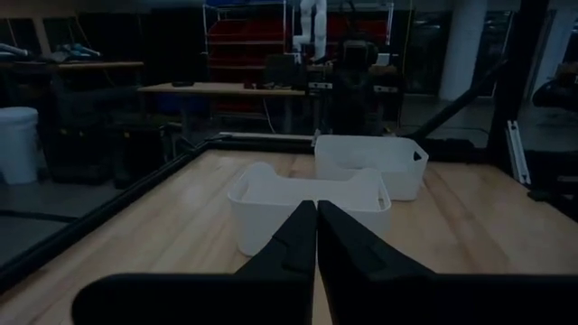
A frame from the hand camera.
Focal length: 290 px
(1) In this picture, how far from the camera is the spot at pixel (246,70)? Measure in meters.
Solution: 3.84 m
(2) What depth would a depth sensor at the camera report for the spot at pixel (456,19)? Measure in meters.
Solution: 4.27 m
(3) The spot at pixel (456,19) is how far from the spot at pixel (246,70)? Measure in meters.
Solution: 3.19 m
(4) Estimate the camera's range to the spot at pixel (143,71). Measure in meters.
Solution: 3.73 m
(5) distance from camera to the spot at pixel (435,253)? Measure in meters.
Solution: 0.38 m
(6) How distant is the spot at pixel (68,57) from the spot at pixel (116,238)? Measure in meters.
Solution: 3.81 m
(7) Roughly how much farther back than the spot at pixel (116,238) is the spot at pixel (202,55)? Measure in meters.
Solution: 3.53 m
